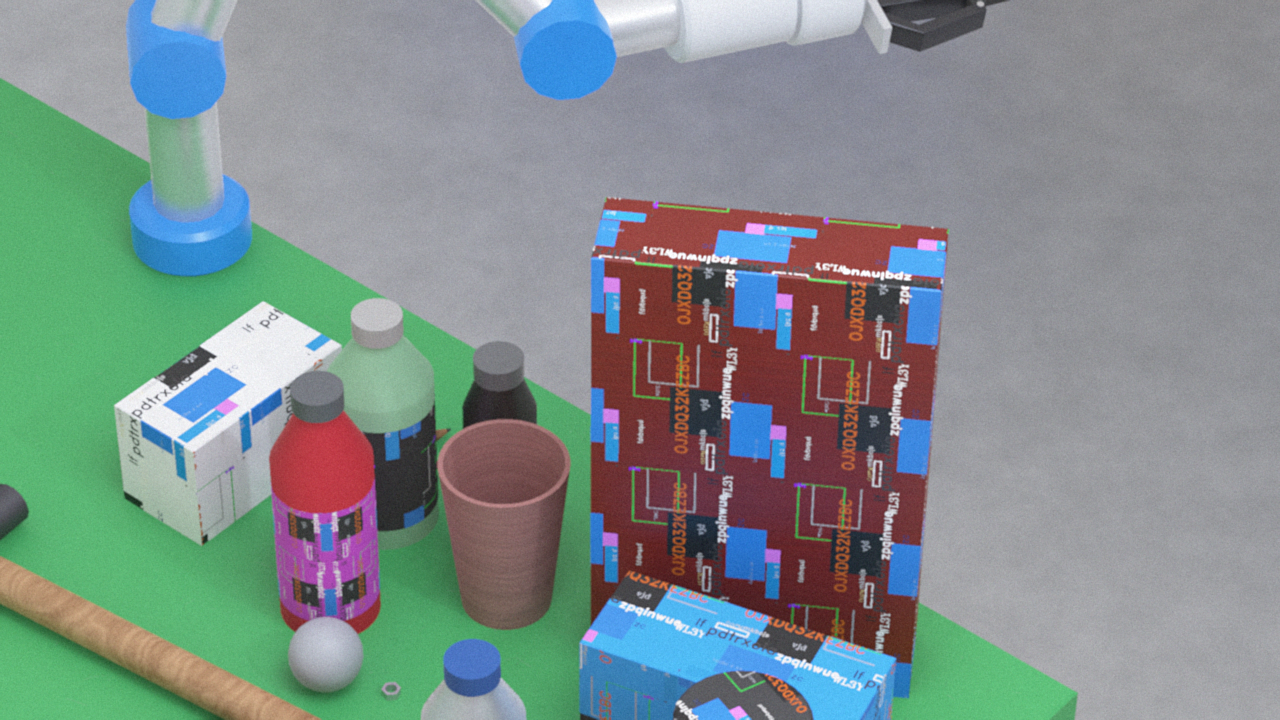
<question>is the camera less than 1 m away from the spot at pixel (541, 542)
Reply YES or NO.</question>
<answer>NO</answer>
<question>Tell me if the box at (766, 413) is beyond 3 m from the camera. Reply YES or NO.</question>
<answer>NO</answer>
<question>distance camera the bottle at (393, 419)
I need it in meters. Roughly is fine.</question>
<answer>2.1 m</answer>
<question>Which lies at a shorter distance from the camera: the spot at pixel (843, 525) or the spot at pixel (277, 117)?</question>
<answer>The spot at pixel (843, 525)</answer>
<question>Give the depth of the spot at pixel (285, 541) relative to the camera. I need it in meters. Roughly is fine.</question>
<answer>2.1 m</answer>
